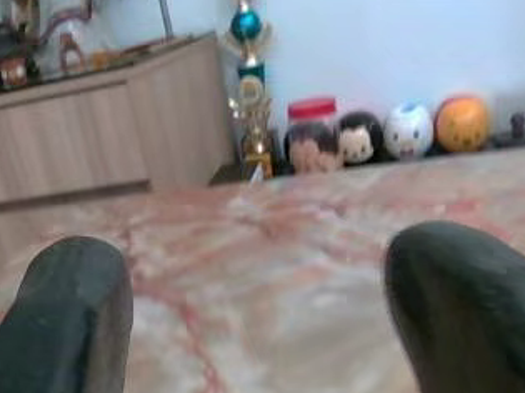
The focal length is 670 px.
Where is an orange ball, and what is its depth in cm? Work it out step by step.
Pixel: (462, 125)
Edge pixels: (437, 124), (489, 124)
Size in pixels = 489 - 437 = 52 px
Real size ~ 9.8 cm
Distance from the camera = focal length * real size / size in pixels = 670 * 9.8 / 52 = 126.3 cm
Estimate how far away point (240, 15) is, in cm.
140.2
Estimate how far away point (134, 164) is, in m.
1.021
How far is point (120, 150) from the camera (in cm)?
101.9
